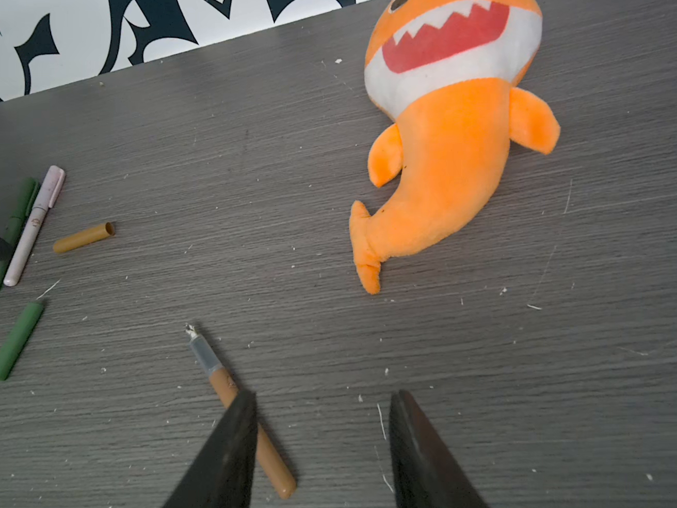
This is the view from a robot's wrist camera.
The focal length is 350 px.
Sweeping a vertical line from the image's left edge toward its right, would it reach the orange-brown pen at <283, 481> before the green cap at <21, 330>?
Answer:
no
Does the green cap at <21, 330> lie within pixel columns 0 to width / 2?
Answer:
yes
